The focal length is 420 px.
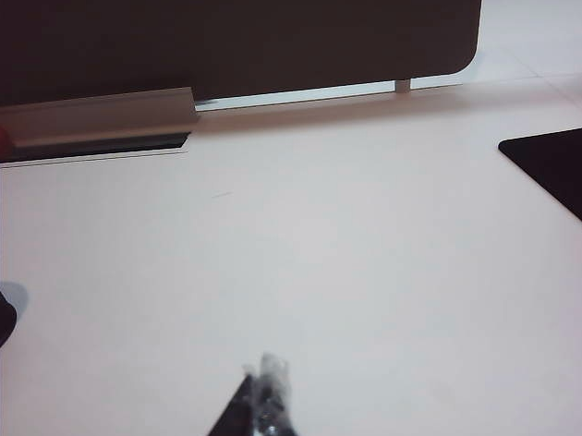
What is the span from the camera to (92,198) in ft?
1.645

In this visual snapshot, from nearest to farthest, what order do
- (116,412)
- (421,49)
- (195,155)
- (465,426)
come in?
1. (465,426)
2. (116,412)
3. (195,155)
4. (421,49)

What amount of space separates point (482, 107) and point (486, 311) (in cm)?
37.4

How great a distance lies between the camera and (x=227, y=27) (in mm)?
607

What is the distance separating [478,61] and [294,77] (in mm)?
336

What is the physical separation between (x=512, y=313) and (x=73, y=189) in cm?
49.5

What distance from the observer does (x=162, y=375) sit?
281mm

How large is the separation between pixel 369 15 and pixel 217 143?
0.275 metres

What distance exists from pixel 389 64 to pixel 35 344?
55.6cm

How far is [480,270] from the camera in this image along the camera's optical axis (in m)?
0.320

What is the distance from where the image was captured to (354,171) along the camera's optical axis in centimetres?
47.3

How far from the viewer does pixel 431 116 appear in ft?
1.850

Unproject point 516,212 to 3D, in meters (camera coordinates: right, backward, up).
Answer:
(0.201, -0.372, 0.005)

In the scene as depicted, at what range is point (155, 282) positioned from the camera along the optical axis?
0.361 metres

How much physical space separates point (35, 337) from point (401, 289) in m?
0.282

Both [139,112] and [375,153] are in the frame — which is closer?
[375,153]

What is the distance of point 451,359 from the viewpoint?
10.28 inches

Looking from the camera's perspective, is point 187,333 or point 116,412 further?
point 187,333

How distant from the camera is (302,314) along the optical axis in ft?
1.013

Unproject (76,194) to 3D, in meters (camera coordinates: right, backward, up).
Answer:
(-0.261, -0.517, 0.029)

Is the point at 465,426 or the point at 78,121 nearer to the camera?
the point at 465,426

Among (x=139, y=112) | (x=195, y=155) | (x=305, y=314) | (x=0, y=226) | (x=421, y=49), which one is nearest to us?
(x=305, y=314)

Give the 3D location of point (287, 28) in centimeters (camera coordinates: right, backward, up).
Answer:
(-0.5, -60.1, 27.1)
